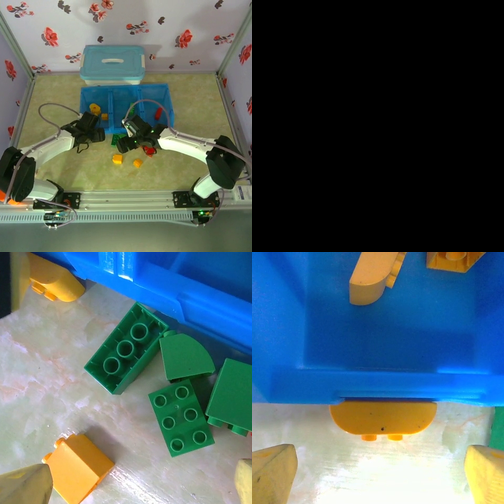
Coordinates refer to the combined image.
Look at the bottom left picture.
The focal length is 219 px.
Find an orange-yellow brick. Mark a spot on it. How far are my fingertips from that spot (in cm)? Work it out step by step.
Where the fingertips would meet: pixel (142, 472), depth ≈ 9.3 cm
Orange-yellow brick: pixel (78, 471), depth ≈ 15.4 cm
Ahead = object depth - fingertip depth = 15.4 - 9.3 = 6.1 cm
Right of the fingertips ≈ -4.4 cm
Down from the fingertips ≈ 2.4 cm
Total distance = √(ahead² + right² + down²) = √(6.1² + (-4.4)² + 2.4²) = 7.9 cm
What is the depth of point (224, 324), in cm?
12.4
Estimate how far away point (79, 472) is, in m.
0.15
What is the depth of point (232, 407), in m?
0.13
